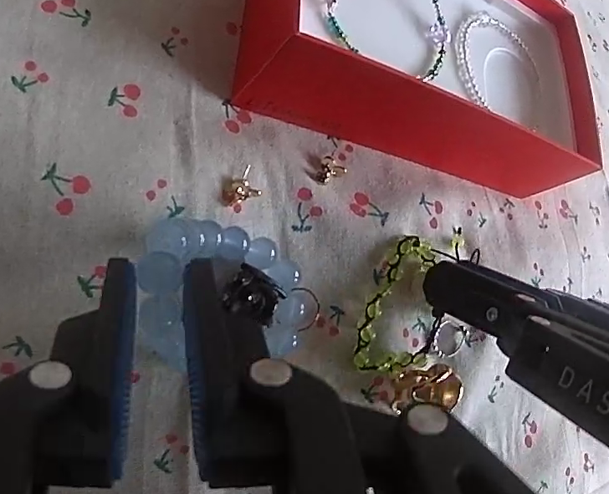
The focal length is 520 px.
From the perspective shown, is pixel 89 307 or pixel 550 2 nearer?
pixel 89 307

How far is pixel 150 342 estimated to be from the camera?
0.496ft

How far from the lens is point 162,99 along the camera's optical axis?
17.4 centimetres

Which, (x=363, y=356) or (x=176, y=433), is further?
(x=363, y=356)

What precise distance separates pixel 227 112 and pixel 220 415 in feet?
0.451

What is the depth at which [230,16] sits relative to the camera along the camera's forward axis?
198 millimetres

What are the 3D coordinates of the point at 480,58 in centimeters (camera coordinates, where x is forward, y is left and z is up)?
(22.4, -8.8, 8.2)

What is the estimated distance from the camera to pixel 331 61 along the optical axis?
159 millimetres

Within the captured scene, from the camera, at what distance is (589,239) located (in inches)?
11.54

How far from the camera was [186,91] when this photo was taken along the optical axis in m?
0.181

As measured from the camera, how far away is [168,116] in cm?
17.5

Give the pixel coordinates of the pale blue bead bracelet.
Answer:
(237, 247)

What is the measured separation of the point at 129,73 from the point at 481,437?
218mm

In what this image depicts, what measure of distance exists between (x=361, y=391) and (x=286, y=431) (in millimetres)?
124

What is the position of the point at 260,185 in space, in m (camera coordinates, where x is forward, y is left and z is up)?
(0.189, 0.016, 0.023)

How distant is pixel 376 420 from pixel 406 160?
0.549ft

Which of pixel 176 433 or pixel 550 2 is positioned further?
pixel 550 2

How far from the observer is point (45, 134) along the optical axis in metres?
0.147
